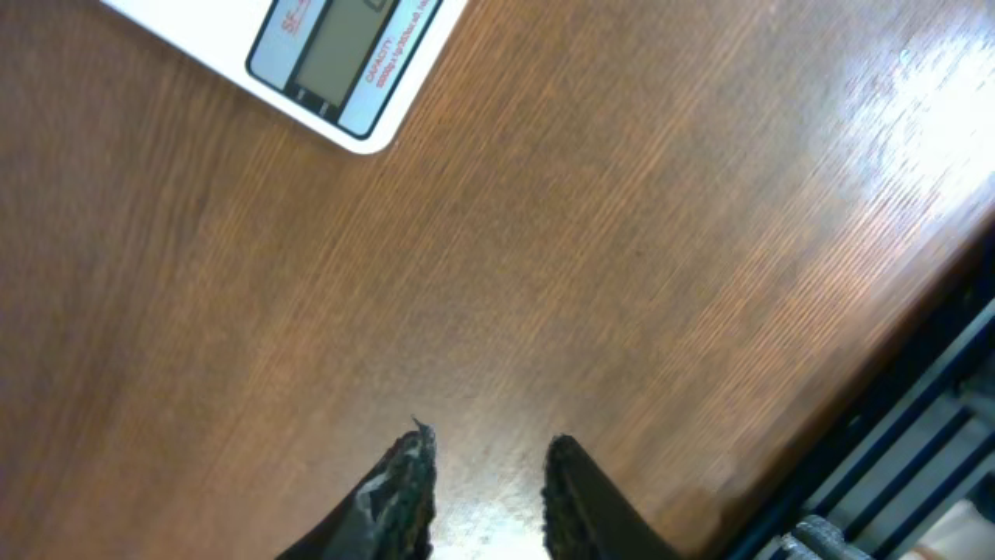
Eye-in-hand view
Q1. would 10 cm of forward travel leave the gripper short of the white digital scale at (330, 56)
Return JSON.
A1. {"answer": true}

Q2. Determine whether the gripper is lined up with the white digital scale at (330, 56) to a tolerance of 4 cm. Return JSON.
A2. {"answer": false}

